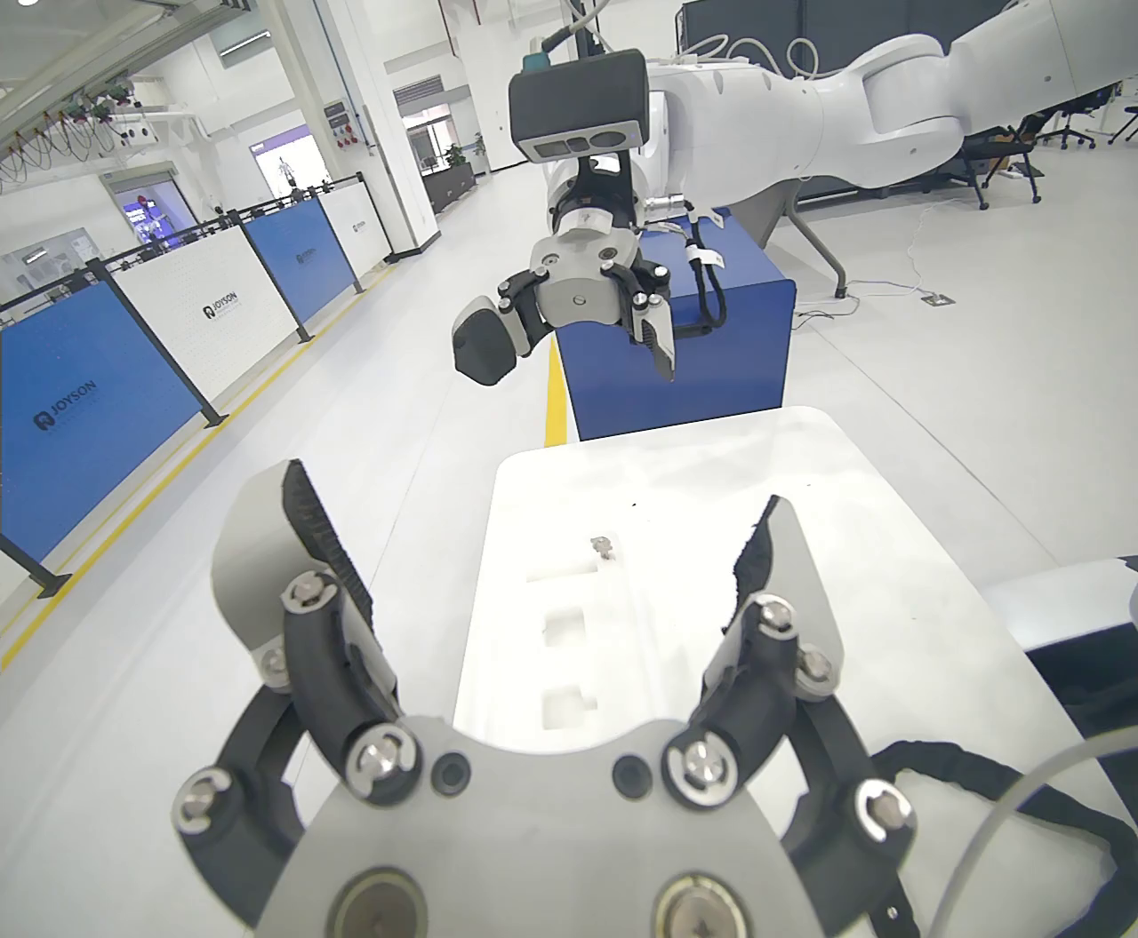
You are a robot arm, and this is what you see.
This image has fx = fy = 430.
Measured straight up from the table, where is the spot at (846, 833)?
0.383 metres
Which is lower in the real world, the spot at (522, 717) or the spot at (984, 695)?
The spot at (984, 695)
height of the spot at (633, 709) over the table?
0.031 metres
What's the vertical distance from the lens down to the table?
0.473 metres
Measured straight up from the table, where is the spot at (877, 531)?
0.000 metres
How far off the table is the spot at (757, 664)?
0.391 metres
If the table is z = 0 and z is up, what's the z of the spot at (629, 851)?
0.399 metres
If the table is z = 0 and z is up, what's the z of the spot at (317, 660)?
0.411 metres
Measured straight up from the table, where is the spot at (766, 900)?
0.395 metres
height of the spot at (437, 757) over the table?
0.405 metres
